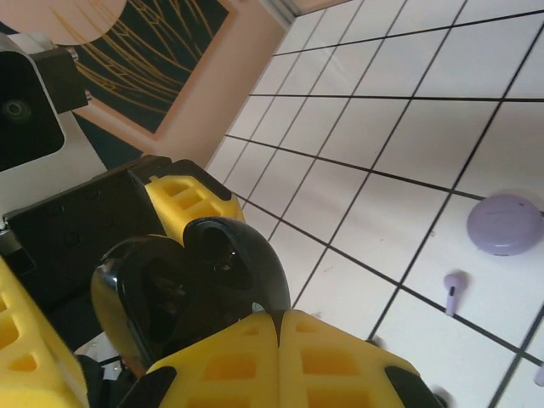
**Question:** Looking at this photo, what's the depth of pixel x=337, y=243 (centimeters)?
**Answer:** Roughly 38.0 cm

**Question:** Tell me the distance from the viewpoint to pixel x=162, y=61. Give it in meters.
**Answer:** Roughly 0.676 m

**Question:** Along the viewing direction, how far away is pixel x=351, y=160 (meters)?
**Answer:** Roughly 0.421 m

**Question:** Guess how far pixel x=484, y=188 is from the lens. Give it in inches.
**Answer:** Roughly 11.4 in

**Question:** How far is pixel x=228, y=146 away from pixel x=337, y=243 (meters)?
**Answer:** Roughly 0.384 m

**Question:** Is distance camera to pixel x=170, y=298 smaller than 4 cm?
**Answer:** No

